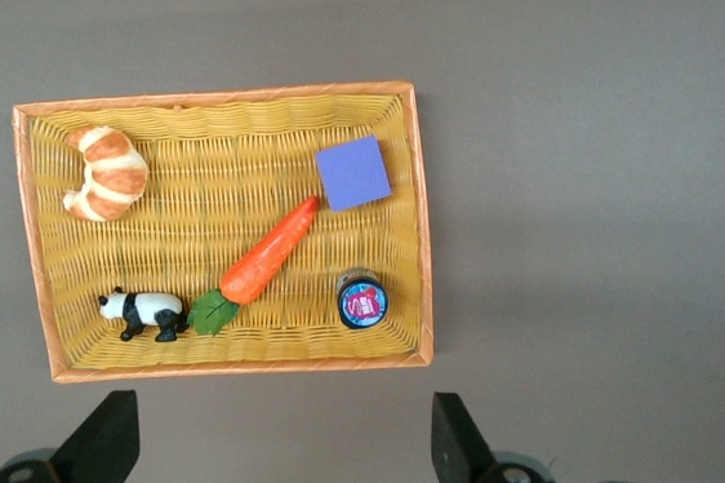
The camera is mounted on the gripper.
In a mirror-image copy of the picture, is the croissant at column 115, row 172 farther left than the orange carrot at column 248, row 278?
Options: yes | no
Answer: no
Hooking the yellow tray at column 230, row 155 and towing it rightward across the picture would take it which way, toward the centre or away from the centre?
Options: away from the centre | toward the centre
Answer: toward the centre
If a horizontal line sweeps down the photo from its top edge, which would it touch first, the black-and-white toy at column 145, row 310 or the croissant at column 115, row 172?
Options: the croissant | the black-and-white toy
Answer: the croissant
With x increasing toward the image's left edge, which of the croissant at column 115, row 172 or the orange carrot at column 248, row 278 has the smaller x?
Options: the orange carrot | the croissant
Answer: the orange carrot
